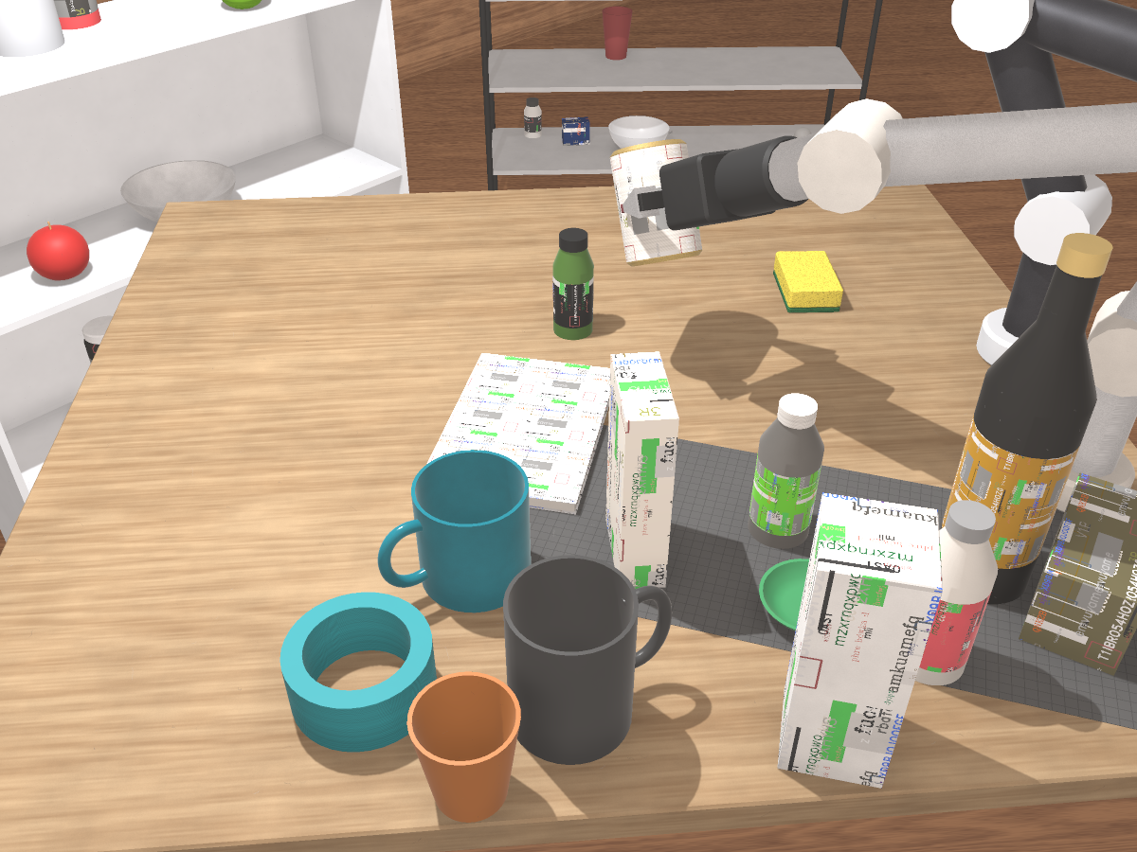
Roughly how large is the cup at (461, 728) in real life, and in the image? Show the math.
Actual size ≈ 9.2 cm
Edges: (446, 815), (472, 672)
Apparent size = √((472 - 446)² + (815 - 672)²) = 145 px
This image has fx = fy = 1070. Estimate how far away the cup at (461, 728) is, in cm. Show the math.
Distance from the camera = focal length · actual size / apparent size = 1070 · 9.2 / 145 = 67.9 cm
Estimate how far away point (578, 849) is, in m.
1.38
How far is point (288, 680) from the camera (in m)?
0.73
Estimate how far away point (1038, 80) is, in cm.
97.1
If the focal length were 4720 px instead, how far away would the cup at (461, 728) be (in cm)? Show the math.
Distance from the camera = focal length · actual size / apparent size = 4720 · 9.2 / 145 = 299.5 cm
